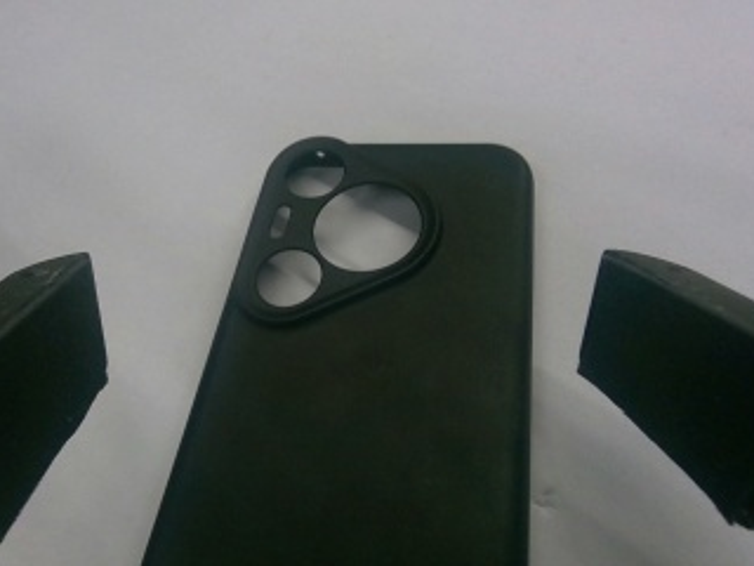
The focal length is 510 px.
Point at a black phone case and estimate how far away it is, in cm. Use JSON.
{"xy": [352, 458], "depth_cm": 10.6}
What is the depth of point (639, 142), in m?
0.14
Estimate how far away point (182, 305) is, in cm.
14.9
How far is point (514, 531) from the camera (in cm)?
9.3
